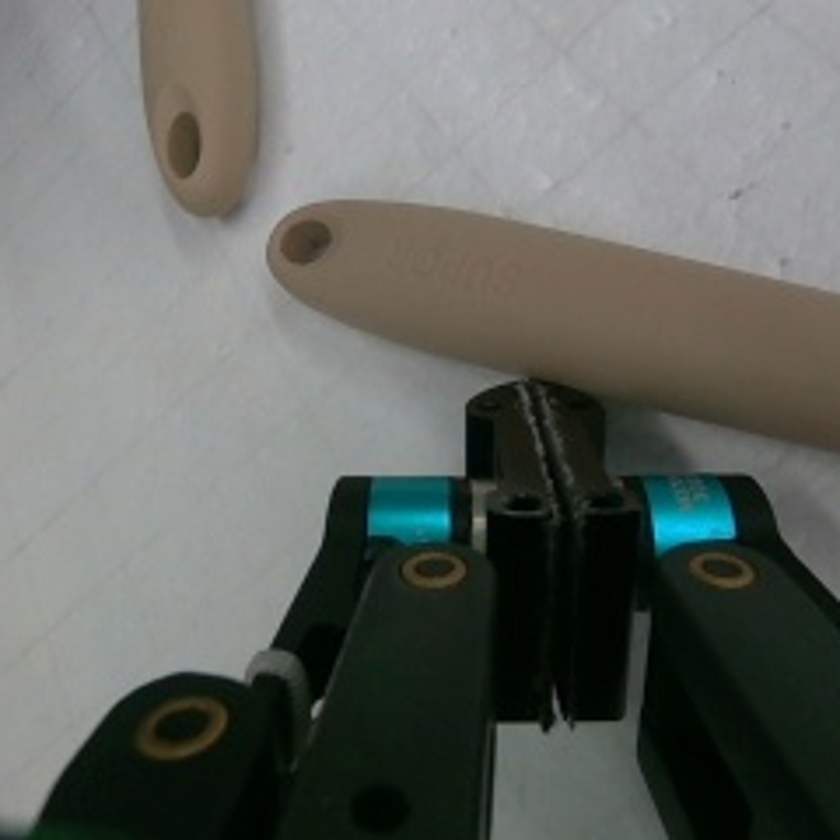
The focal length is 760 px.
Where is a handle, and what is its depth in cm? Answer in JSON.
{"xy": [761, 351], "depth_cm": 9.2}
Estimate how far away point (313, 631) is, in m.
0.071
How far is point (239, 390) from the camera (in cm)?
14.0
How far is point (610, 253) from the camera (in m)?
0.104
